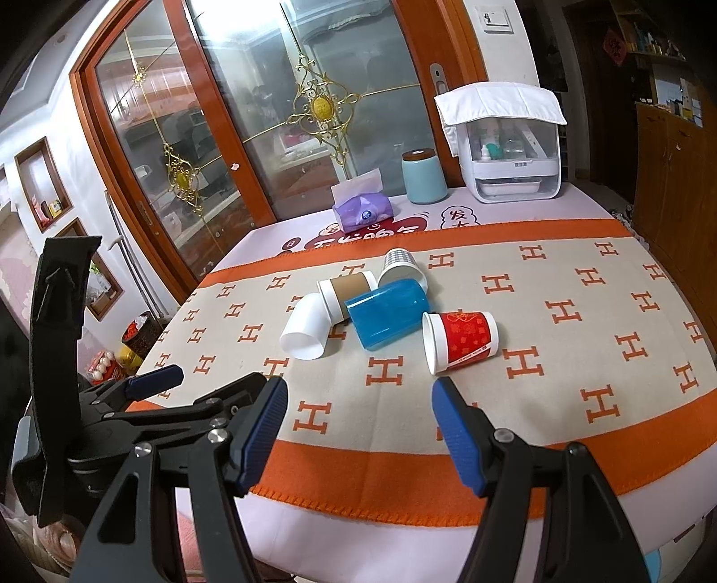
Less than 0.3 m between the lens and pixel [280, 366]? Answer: No.
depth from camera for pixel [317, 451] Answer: 27.7 cm, roughly.
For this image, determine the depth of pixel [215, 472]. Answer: Around 6.0 cm.
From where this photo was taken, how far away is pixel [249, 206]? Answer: It's 89.3 cm away.
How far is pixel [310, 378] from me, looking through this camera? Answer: About 36.1 cm from the camera.
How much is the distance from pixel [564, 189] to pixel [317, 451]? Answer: Around 84.3 cm, point to point.
